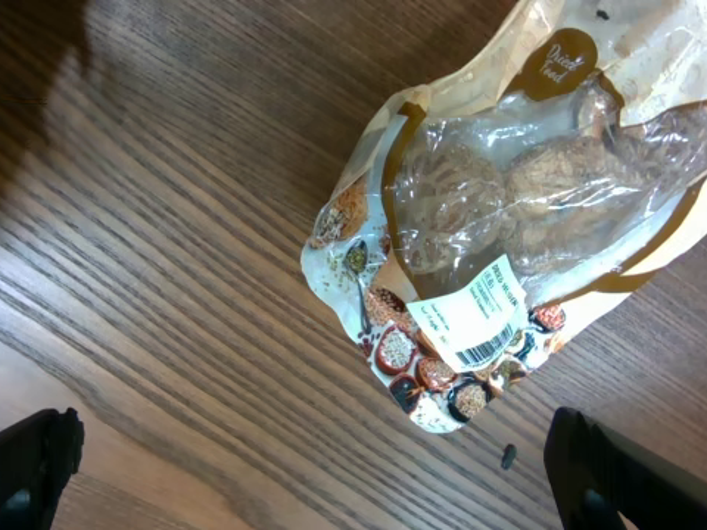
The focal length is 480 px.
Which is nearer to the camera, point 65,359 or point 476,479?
point 65,359

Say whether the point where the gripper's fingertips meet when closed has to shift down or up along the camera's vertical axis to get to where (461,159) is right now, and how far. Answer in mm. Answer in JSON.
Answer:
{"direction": "up", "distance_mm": 66}

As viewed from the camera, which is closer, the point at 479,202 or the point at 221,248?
the point at 479,202

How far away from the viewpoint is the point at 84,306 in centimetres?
18.4

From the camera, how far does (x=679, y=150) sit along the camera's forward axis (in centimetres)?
15.5

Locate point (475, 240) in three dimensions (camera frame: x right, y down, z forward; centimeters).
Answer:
(3.8, -0.8, 15.7)

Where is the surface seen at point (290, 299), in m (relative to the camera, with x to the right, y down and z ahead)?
(-0.026, 0.014, 0.193)

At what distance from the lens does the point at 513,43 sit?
0.164m

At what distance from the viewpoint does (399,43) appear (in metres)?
0.171

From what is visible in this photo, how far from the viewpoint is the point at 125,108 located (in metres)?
0.165

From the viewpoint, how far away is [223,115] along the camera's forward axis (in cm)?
17.0

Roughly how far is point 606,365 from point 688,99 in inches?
4.64

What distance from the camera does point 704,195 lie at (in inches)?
7.83

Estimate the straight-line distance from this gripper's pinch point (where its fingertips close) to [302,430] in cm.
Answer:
12.4

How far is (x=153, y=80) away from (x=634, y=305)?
21.2cm

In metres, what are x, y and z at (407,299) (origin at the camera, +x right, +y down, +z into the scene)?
(0.019, 0.012, 0.172)

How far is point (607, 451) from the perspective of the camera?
8.0 cm

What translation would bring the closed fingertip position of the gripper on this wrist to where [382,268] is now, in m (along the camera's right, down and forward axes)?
(0.019, -0.033, 0.070)

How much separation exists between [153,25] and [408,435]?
19.4cm

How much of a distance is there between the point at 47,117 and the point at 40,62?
18 millimetres

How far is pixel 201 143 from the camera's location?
17.2 centimetres

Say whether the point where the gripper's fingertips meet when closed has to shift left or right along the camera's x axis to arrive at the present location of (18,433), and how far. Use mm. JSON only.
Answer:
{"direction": "left", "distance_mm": 47}

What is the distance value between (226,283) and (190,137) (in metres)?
0.057

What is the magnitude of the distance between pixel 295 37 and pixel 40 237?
0.402ft

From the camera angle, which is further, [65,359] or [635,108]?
[65,359]

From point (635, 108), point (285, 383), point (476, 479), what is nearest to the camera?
point (635, 108)

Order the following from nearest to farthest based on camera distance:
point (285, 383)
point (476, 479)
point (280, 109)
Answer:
1. point (280, 109)
2. point (285, 383)
3. point (476, 479)
